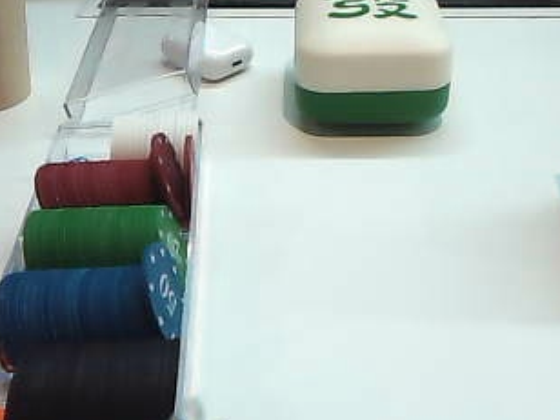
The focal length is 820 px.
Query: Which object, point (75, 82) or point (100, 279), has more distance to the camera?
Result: Point (75, 82) is more distant.
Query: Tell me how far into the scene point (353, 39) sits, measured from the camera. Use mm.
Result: Maybe 433 mm.
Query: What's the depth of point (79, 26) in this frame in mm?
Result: Estimated at 603 mm.
